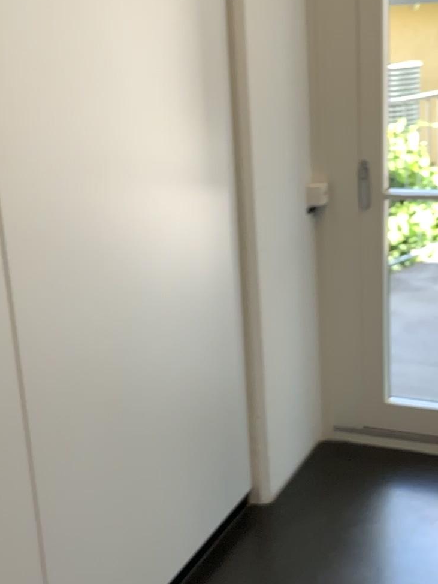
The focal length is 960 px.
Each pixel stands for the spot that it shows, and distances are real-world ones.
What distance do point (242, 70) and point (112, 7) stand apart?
2.21 ft

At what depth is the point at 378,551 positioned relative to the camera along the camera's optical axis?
2872 millimetres

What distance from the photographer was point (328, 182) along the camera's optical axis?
3.35 m

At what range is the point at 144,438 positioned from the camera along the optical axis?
2.54 meters

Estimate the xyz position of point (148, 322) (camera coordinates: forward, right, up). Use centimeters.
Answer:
(252, -18, -8)

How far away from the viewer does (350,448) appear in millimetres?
3570

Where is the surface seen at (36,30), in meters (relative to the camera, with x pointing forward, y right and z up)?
(2.00, -0.37, 0.54)

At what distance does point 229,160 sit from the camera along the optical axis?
114 inches

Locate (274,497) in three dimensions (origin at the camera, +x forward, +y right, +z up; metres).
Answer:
(3.27, 0.19, -0.70)

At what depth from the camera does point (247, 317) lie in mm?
3055

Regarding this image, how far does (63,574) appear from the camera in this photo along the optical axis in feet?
7.29

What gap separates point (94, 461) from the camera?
2316 mm

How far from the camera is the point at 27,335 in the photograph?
203cm

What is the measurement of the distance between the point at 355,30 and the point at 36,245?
64.7 inches
